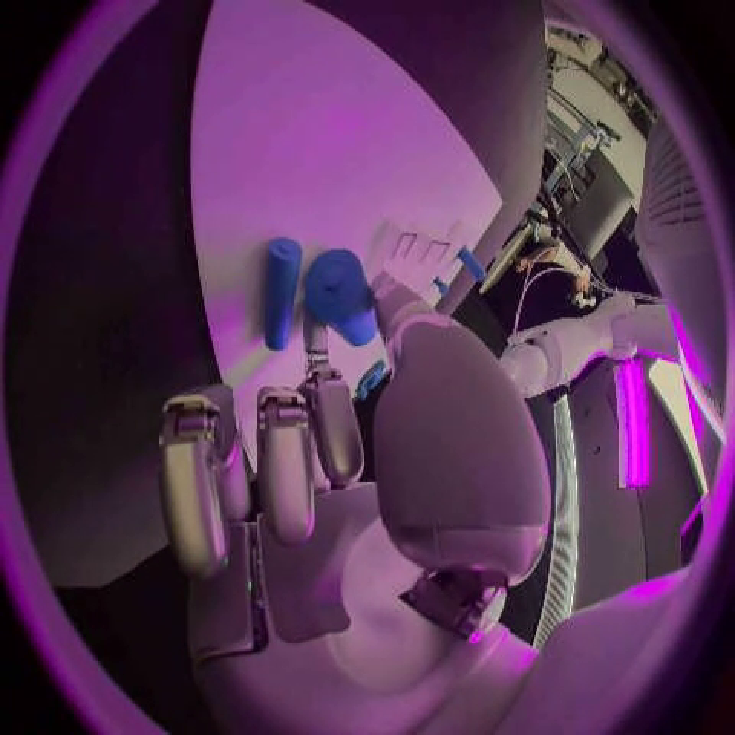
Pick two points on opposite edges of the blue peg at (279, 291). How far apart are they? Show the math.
Physical size: about 4.8 cm
Edge pixels: (273, 350), (285, 238)
Size in the image = sqrt((285 - 273)^2 + (350 - 238)^2) = 113 px
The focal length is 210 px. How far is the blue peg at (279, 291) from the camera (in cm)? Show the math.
Depth = focal length * physical size / size in the image = 210 * 4.8 / 113 = 8.9 cm
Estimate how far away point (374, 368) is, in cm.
36.4
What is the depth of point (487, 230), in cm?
29.4
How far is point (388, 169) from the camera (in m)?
0.091
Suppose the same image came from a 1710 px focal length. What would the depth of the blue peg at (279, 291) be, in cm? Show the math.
Depth = focal length * physical size / size in the image = 1710 * 4.8 / 113 = 72.6 cm
